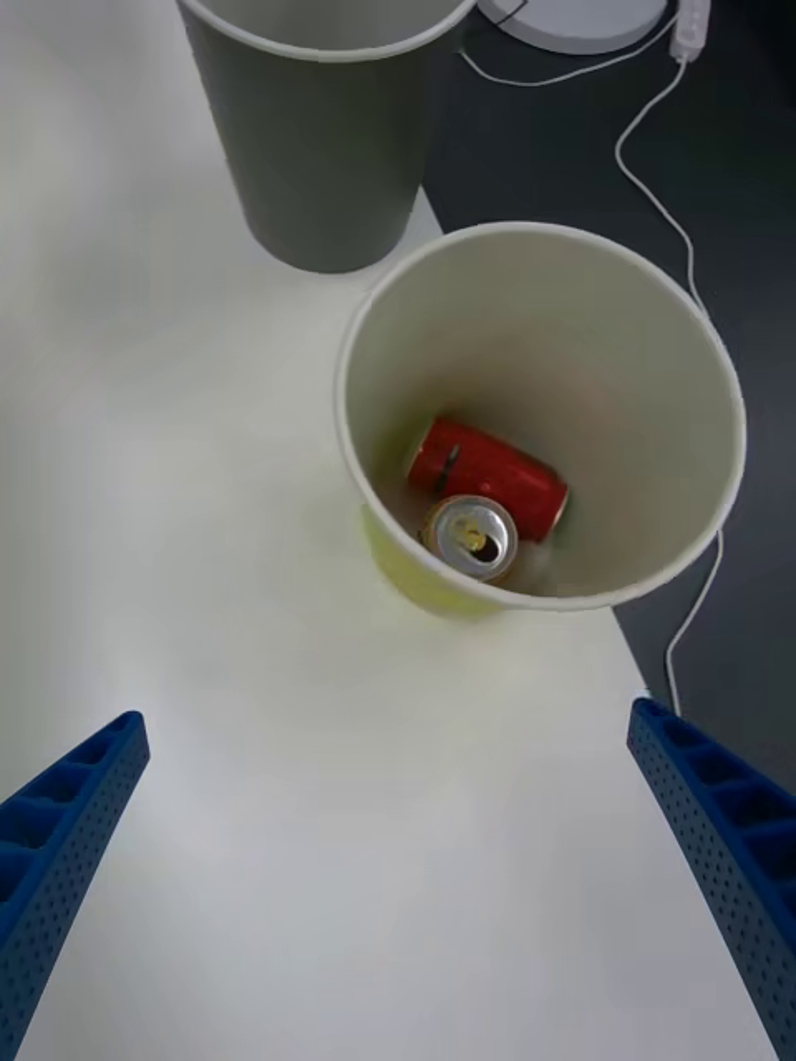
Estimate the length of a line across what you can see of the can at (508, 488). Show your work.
True size: about 12.1 cm
Edges: (420, 444), (561, 515)
Apparent size = sqrt((561 - 420)^2 + (515 - 444)^2) = 158 px
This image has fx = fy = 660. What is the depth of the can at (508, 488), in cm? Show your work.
Distance = focal length * true size / apparent size = 660 * 12.1 / 158 = 50.5 cm
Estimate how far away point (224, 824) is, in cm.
46.9
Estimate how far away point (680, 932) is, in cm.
46.9
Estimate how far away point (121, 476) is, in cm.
53.1
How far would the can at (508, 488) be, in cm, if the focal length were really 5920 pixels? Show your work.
Distance = focal length * true size / apparent size = 5920 * 12.1 / 158 = 453.4 cm
